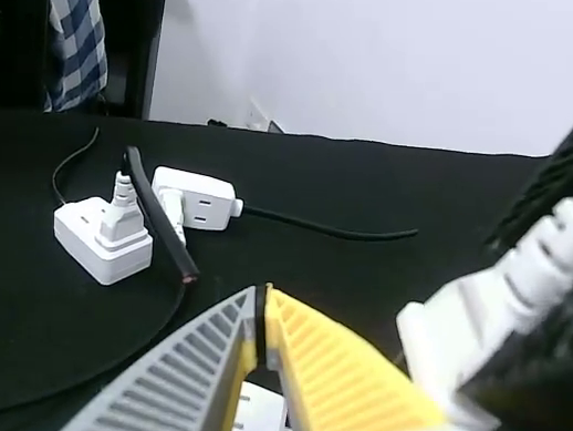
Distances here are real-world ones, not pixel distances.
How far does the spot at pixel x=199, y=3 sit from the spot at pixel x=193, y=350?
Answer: 168.1 cm
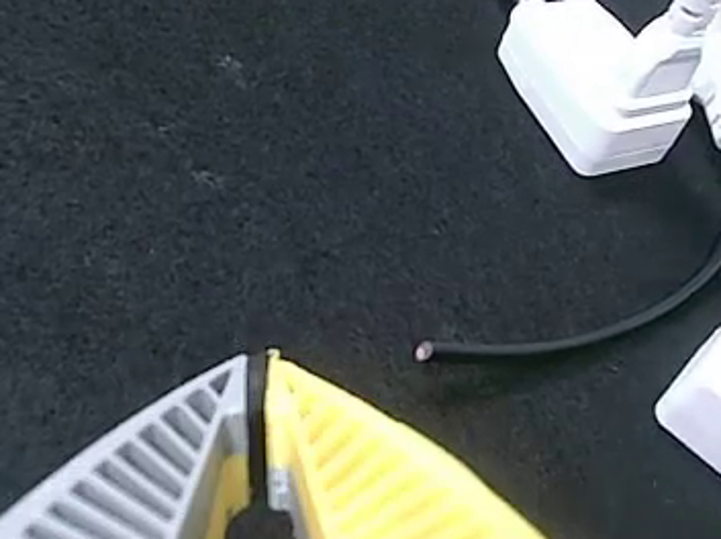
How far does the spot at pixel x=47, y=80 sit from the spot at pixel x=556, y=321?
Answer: 12.6 cm
